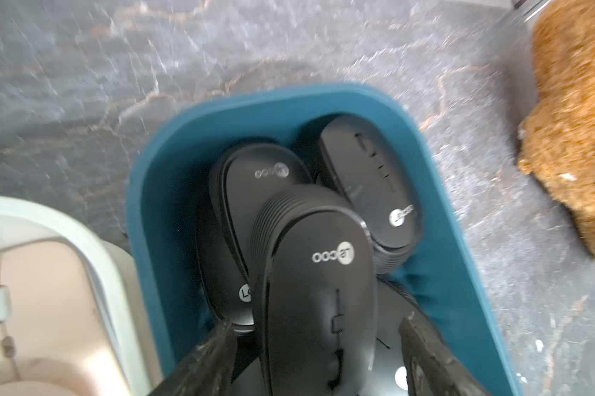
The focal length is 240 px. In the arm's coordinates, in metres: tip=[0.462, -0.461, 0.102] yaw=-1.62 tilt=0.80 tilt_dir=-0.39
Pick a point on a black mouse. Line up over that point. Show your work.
Black mouse: pixel (318, 279)
Going straight down, the gripper lands at: (319, 336)
Gap right in the picture ≈ -0.004 m
Gap up in the picture ≈ 0.021 m
Picture right, in the arm's axes = (cos(yaw), sin(yaw)) = (cos(-1.62), sin(-1.62)) = (-0.049, -0.999)
Picture up, in the arm's axes = (-sin(yaw), cos(yaw)) = (0.999, -0.049)
Move = gap right × picture right + gap up × picture up = -0.004 × (-0.049, -0.999) + 0.021 × (0.999, -0.049) = (0.021, 0.003) m
New position = tip + move = (0.462, -0.461) + (0.021, 0.003) = (0.483, -0.458) m
Length of the move = √(0.021² + 0.003²) = 0.021 m
Lined up already (within 0.02 m)? 0.021 ≥ 0.02, so no
